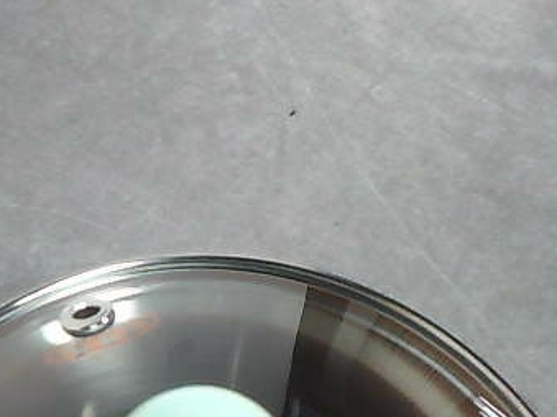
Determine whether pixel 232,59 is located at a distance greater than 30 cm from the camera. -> Yes
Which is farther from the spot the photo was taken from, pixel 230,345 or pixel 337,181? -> Pixel 337,181
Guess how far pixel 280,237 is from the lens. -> ~38.9 cm
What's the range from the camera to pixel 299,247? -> ~38.6 cm
